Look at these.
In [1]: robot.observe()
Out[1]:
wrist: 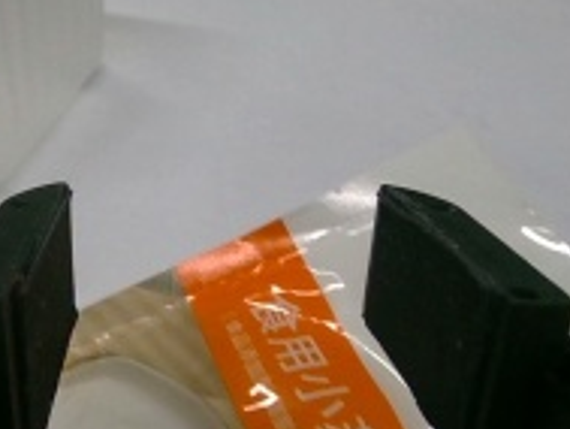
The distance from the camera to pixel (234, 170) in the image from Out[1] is 11.1 in.
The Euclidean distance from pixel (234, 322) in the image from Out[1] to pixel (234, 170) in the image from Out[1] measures 4.3 in.
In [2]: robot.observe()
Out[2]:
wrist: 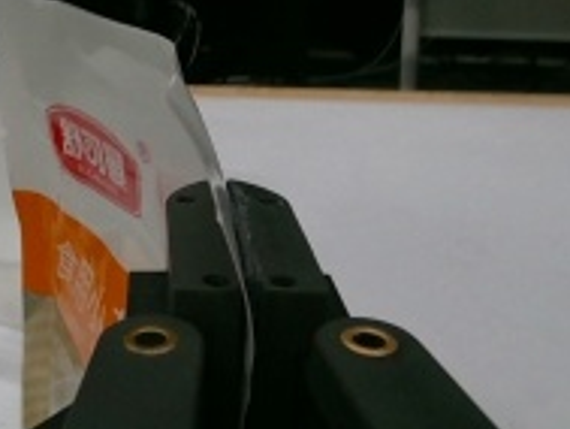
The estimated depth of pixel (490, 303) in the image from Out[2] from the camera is 13.1 in.
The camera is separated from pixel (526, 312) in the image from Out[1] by 3.0 in.
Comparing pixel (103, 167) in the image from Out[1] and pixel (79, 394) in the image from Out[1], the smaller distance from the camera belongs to pixel (79, 394) in the image from Out[1].
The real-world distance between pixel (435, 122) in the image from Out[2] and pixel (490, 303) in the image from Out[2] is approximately 7.3 in.
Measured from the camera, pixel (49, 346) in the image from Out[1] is 3.2 in away.
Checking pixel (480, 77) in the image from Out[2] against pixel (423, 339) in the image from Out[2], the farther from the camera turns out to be pixel (480, 77) in the image from Out[2].
